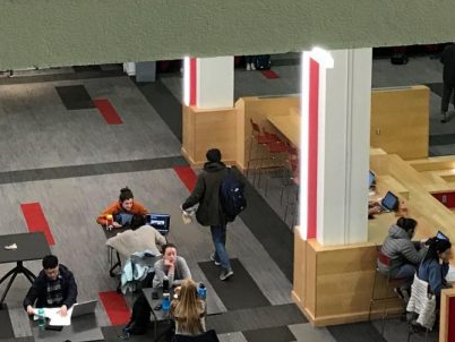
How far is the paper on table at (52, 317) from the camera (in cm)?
998.4
